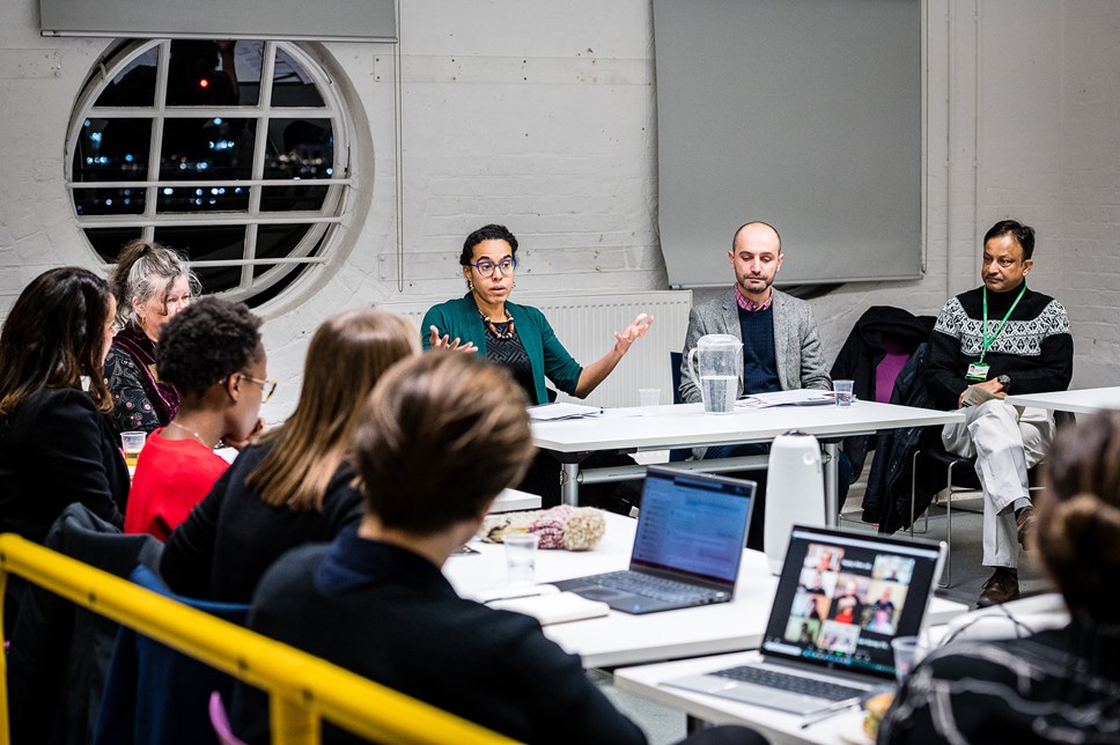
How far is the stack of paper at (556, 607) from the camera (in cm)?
241.0
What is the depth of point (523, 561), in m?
2.617
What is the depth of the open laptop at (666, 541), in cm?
261.1
